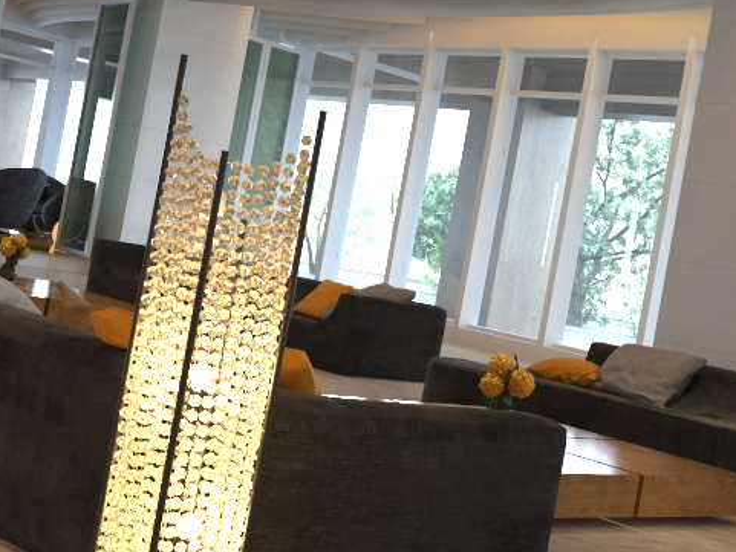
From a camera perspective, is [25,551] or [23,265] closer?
[25,551]

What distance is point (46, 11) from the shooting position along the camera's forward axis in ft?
71.9

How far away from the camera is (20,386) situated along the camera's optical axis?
3684 millimetres

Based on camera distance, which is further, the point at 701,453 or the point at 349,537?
the point at 701,453

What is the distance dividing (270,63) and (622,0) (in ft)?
23.5

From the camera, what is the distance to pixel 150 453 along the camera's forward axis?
2205 mm

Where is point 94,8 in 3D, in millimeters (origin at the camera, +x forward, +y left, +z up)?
(20407, 3923, 3889)

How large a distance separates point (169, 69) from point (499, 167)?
428 cm

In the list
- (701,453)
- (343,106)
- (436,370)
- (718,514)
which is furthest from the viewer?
(343,106)

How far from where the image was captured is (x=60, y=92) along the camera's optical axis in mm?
24261

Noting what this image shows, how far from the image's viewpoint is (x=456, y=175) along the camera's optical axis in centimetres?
1636

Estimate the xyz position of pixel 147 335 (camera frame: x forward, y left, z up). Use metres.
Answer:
(2.31, 0.36, -0.10)

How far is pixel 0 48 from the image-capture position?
23.7 m

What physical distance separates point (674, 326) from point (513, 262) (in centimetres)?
527

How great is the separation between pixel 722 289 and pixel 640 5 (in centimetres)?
328

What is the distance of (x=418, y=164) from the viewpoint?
55.1 feet

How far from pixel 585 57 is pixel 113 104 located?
5.79m

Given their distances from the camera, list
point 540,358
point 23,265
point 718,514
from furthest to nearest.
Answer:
point 23,265 → point 540,358 → point 718,514

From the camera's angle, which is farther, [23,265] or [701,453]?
[23,265]

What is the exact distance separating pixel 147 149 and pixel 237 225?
15010mm

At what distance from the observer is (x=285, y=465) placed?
113 inches

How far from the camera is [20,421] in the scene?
3657 mm

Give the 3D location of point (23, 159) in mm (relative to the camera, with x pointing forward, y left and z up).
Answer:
(24233, 5814, 1993)
